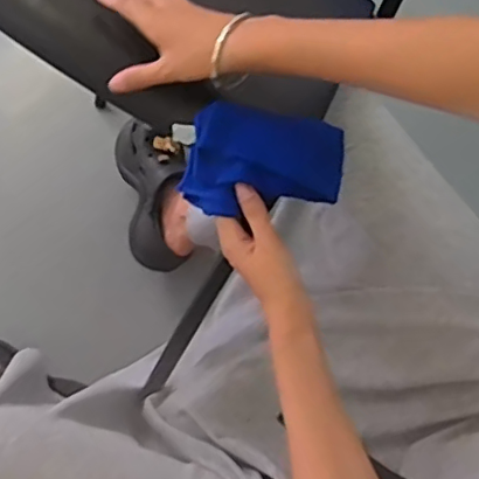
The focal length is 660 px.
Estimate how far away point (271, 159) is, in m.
0.545
